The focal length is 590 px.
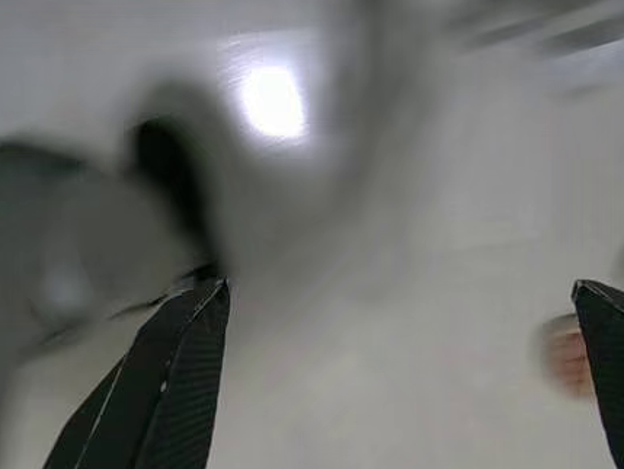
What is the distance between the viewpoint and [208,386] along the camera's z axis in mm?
95

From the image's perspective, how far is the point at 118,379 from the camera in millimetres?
81

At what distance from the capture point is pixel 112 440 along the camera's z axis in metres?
0.073

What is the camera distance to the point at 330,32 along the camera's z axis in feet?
1.880

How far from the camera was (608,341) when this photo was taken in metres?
0.096

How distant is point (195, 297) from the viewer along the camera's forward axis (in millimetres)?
101

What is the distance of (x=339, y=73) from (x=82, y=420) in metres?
0.541

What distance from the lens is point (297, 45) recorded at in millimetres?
581

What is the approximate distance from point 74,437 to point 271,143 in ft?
1.783

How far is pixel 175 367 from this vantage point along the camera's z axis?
0.083 metres

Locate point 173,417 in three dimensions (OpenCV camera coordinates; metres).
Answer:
(-0.018, 0.024, 0.081)

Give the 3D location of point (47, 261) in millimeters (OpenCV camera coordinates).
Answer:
(-110, 11, 254)

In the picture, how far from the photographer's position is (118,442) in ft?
0.237

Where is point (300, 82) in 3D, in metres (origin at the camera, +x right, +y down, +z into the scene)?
(-0.011, -0.153, 0.590)
